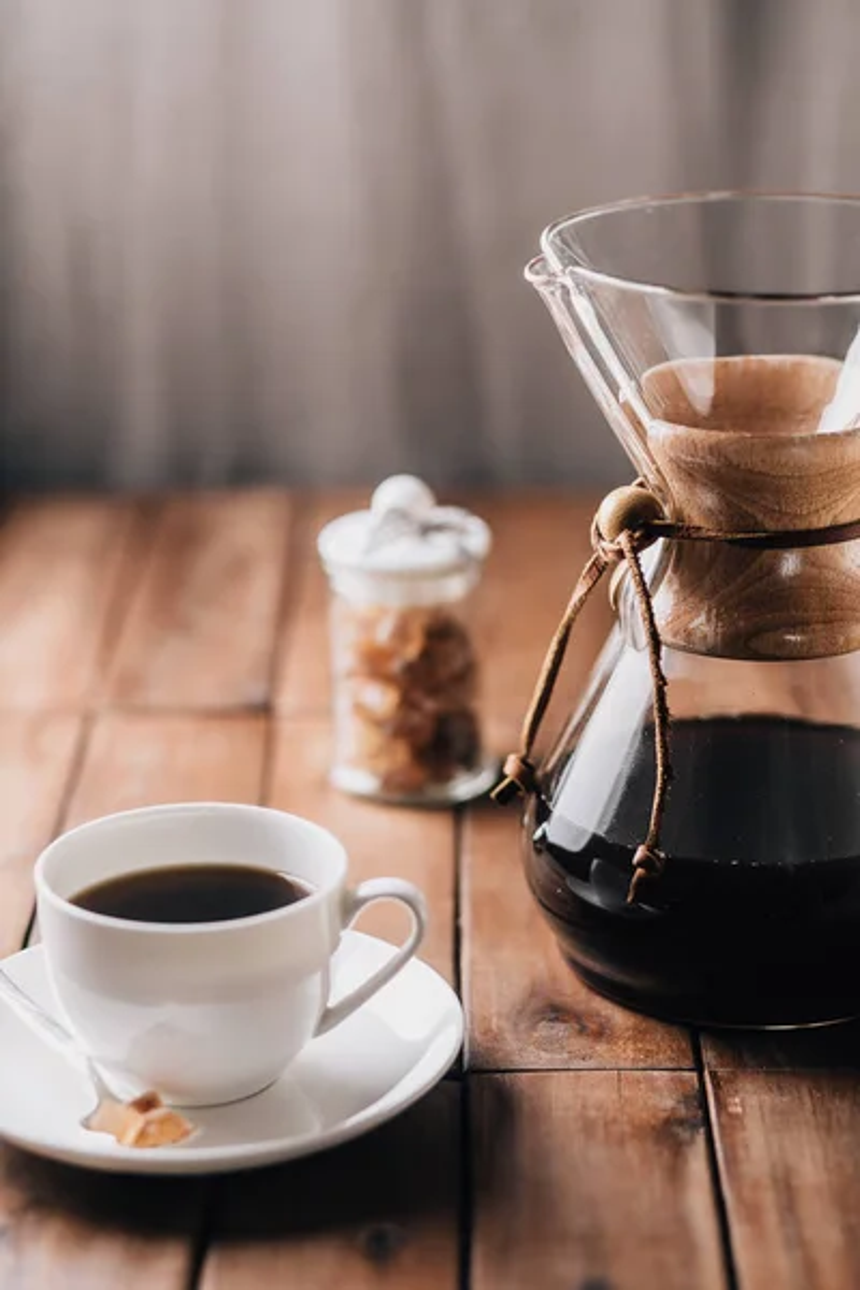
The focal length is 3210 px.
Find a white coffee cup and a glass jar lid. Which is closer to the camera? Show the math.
White coffee cup: pixel (205, 970), depth ≈ 86.6 cm
Glass jar lid: pixel (405, 536), depth ≈ 117.6 cm
Compare the depths: 86.6 < 117.6
Closer: white coffee cup
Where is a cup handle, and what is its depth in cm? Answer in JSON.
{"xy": [396, 962], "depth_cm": 91.0}
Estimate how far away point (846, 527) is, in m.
0.928
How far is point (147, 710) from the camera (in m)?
1.243
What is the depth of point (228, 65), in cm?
156.2
